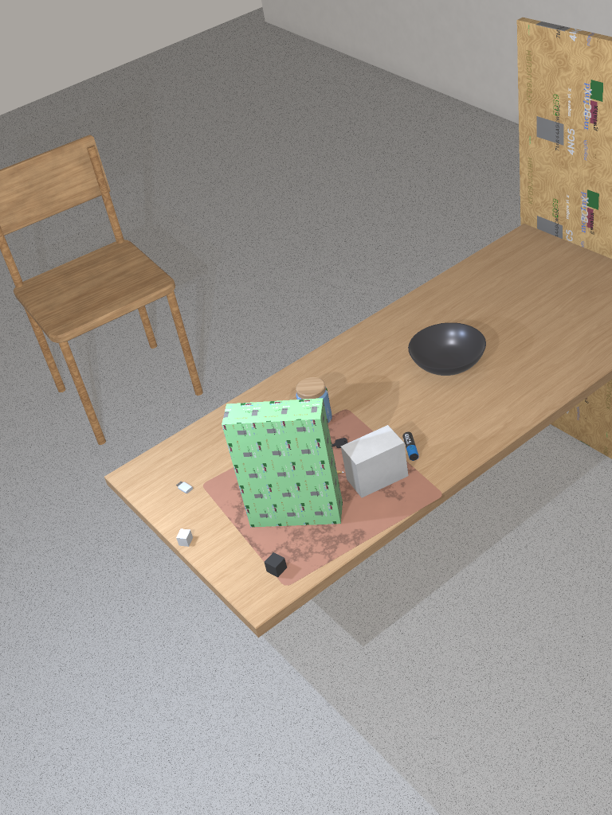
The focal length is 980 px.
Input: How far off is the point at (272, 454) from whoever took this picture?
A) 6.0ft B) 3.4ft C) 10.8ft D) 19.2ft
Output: A) 6.0ft
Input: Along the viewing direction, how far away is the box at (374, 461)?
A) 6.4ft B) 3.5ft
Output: A) 6.4ft
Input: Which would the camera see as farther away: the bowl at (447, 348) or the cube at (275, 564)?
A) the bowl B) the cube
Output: A) the bowl
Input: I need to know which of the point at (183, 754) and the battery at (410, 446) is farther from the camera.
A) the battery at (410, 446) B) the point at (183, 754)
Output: B) the point at (183, 754)
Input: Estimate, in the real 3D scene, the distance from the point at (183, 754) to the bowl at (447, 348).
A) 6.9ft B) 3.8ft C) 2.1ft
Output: B) 3.8ft
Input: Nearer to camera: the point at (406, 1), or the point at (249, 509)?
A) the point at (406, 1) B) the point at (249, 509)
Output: B) the point at (249, 509)
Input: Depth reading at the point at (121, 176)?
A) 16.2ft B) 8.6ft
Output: A) 16.2ft
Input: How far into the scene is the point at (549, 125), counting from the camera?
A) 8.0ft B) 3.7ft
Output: A) 8.0ft
